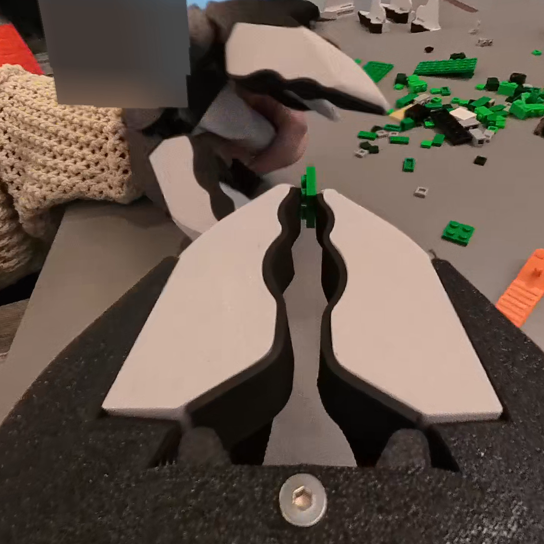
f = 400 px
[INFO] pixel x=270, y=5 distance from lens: 17.4cm.
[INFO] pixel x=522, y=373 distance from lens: 6.8cm.
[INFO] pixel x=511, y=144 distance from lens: 30.8cm.
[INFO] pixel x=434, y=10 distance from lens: 54.3cm.
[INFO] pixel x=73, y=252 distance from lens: 29.0cm.
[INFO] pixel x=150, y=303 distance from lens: 8.6cm.
